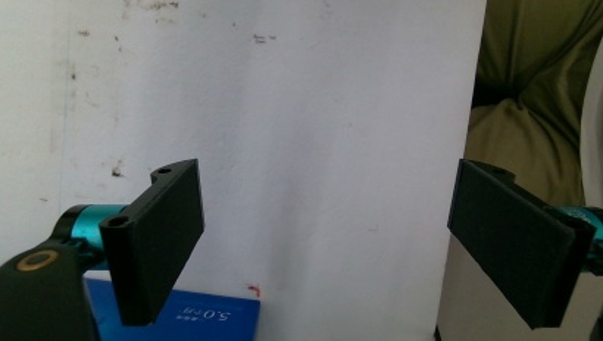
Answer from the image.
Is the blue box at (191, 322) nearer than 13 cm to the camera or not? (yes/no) no
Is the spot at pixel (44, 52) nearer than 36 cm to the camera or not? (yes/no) yes
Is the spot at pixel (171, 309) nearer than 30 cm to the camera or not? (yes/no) yes
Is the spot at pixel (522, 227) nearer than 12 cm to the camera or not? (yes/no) yes
